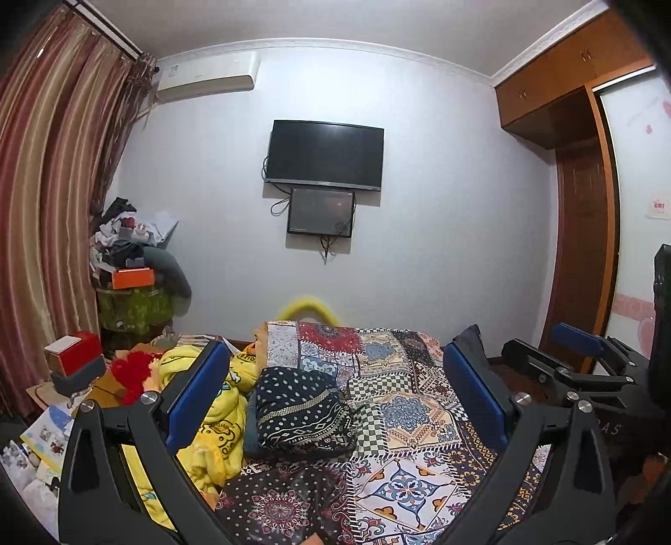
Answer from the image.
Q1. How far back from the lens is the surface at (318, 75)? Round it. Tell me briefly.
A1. Around 1.5 m.

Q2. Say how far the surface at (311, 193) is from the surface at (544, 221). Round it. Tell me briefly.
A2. About 2.0 m, straight-line.

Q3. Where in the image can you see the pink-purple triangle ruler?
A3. There isn't a pink-purple triangle ruler in this view.

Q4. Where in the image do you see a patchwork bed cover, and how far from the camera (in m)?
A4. (402, 398), 0.6 m

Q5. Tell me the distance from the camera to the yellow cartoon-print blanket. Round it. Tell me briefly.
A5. Roughly 0.5 m from the viewpoint.

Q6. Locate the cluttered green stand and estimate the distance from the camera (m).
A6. (134, 302), 1.1 m

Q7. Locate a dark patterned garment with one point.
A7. (300, 413)

